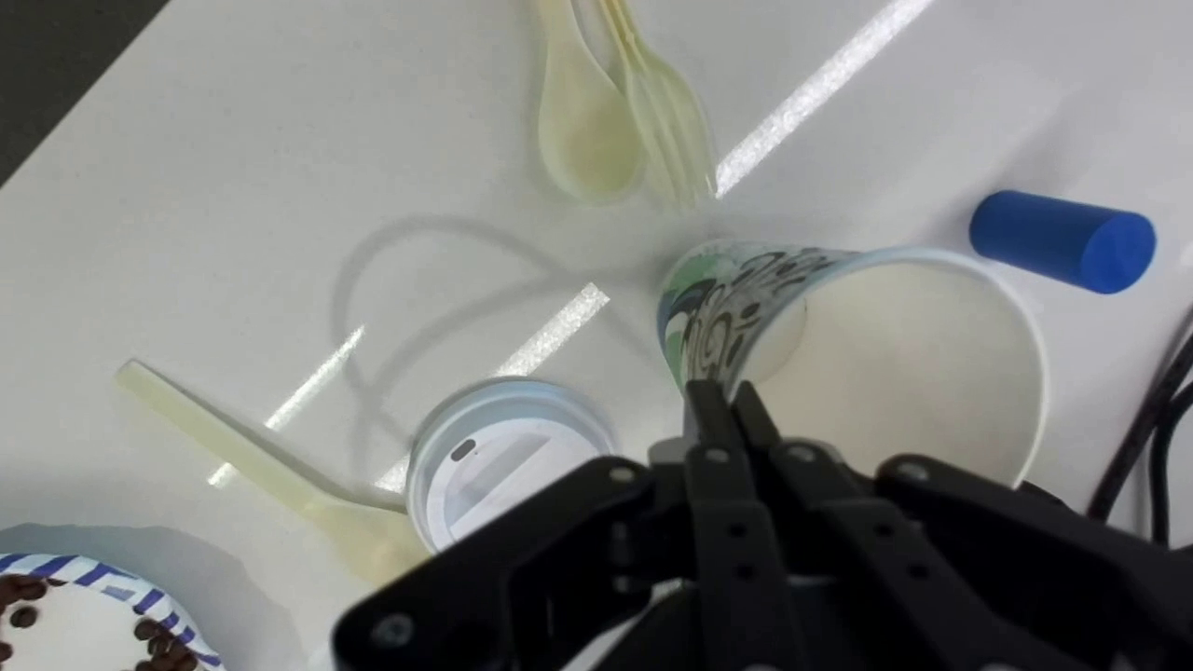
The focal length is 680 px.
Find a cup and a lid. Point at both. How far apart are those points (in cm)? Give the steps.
Cup: pixel (884, 346), depth ≈ 21.8 cm
Lid: pixel (515, 431), depth ≈ 27.2 cm
Offset across the image ≈ 12.9 cm
Depth offset = 27.2 - 21.8 = 5.4 cm
Distance = √(offset across the image² + depth offset²) = √(12.9² + 5.4²) = 14.0 cm
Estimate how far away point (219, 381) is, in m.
0.267
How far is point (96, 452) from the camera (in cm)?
26.9
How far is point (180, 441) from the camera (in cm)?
27.2
